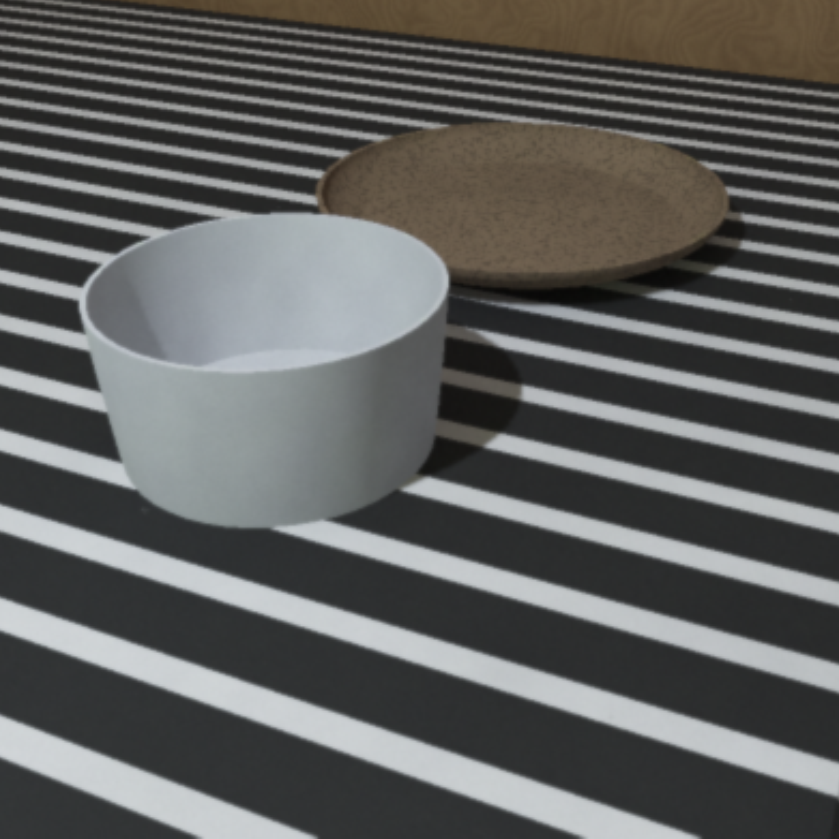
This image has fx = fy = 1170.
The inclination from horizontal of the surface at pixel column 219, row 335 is 84°.
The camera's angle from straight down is 58°.
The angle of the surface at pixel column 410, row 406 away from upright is 5°.
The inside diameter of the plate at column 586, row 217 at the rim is 178 millimeters.
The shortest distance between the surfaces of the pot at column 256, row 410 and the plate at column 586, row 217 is 48 millimeters.
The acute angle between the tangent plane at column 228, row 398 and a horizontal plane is 86°.
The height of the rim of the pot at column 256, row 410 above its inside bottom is 50 millimeters.
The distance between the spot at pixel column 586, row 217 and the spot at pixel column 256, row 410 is 253 millimeters.
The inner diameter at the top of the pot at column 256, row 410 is 106 millimeters.
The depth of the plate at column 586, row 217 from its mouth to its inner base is 15 millimeters.
